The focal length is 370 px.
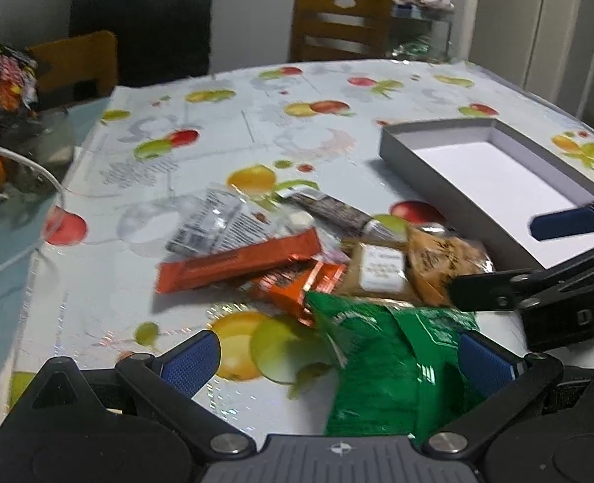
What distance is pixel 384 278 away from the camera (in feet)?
0.810

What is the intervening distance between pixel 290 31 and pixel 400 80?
39.36 inches

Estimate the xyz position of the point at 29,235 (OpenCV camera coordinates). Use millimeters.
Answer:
(-298, -7, 333)

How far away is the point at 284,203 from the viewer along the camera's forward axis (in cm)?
35.4

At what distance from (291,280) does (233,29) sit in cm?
146.4

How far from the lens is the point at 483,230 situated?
282mm

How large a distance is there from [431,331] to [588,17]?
2.774 metres

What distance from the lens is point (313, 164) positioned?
16.16 inches

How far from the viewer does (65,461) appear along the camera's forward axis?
46 mm

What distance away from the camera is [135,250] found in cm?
30.8

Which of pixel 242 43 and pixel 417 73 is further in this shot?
pixel 242 43

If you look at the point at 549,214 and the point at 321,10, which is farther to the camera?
the point at 321,10

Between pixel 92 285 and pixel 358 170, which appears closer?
pixel 92 285

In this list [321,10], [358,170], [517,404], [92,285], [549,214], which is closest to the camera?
[517,404]

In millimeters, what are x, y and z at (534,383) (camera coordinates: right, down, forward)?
(56, 34, 71)

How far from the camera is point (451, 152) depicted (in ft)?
1.405

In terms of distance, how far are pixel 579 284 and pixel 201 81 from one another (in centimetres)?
71.7

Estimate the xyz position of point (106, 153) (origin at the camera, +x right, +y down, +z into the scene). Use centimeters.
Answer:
(-26.0, -11.7, 44.7)

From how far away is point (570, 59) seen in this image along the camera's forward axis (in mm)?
1754

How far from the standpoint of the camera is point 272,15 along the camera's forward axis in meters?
1.368

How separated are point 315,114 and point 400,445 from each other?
0.520 metres

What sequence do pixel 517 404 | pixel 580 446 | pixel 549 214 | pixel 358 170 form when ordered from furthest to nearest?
pixel 358 170 → pixel 549 214 → pixel 517 404 → pixel 580 446

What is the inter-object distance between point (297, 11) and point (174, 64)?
33.76 inches
